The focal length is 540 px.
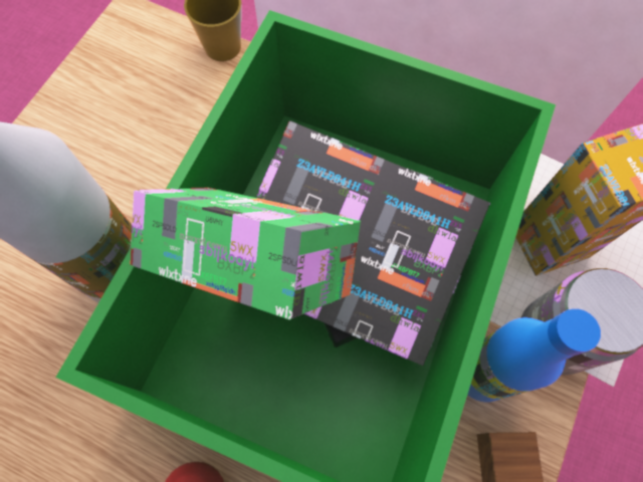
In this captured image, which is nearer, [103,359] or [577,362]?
[103,359]

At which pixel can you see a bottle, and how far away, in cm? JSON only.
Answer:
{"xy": [530, 353], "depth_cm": 42.0}

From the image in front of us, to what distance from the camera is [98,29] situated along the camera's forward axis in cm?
75.7

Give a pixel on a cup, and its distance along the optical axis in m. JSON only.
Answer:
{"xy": [220, 35], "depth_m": 0.682}

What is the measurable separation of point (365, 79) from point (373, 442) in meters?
0.38

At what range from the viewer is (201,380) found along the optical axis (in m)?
0.58

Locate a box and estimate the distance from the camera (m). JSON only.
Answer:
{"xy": [245, 248], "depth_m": 0.383}

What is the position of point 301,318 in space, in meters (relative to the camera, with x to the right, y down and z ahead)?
(-0.022, 0.088, 0.604)

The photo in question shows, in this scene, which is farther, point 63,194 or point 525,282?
point 525,282

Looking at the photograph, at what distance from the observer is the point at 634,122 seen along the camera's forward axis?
1.59 meters

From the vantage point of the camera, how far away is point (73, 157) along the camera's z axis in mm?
424

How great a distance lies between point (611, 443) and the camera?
1265mm

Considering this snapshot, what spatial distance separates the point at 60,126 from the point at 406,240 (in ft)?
1.58

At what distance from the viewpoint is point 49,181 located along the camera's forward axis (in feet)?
1.29

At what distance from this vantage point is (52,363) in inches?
23.19

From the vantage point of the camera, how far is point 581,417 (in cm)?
128.6

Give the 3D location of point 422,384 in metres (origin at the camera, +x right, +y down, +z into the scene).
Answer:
(0.109, 0.155, 0.579)

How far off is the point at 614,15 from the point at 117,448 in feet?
3.09

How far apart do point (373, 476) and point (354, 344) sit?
0.14 metres
